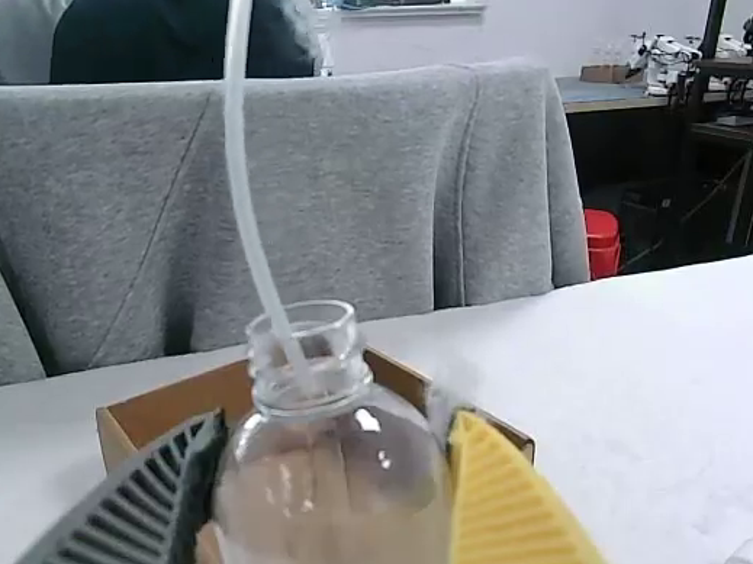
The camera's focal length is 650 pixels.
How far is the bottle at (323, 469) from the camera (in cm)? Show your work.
Real size ~ 4.0 cm
Edges: (221, 469), (446, 469)
Apparent size = 446 - 221 = 225 px
Depth = focal length * real size / apparent size = 650 * 4.0 / 225 = 11.6 cm
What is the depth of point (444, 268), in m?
0.550
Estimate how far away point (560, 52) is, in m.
2.400
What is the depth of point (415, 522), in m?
0.111
